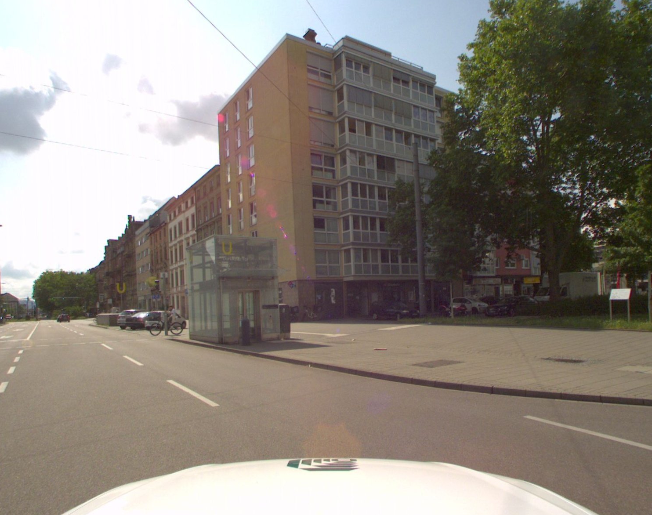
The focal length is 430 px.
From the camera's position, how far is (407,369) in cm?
917

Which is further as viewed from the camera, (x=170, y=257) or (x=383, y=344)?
(x=170, y=257)

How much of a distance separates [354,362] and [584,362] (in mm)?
5288

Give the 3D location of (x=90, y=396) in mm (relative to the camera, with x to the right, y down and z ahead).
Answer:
(-4428, 2565, 7673)

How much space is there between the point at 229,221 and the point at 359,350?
3516cm

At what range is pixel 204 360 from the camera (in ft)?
40.8

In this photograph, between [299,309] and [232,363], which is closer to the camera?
[232,363]

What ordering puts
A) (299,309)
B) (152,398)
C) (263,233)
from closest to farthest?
1. (152,398)
2. (299,309)
3. (263,233)

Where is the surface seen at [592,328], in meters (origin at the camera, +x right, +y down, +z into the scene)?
(9.59, 2.56, 15.44)

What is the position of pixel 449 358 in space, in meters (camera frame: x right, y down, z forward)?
(3.14, 2.56, 10.75)

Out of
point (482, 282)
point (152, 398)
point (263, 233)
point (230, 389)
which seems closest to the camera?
point (152, 398)

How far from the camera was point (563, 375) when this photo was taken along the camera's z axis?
8150 mm

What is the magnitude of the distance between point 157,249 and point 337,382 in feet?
229

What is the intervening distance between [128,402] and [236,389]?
195 cm

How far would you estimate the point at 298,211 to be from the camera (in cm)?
3434

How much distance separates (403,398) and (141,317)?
30.6 m

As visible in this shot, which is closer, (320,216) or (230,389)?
(230,389)

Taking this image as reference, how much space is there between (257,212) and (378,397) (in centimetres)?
3415

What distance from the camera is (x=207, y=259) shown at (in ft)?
56.9

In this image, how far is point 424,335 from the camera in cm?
1699

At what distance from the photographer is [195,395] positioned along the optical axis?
7.50 m

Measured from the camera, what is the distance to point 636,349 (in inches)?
436

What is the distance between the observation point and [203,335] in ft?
58.2
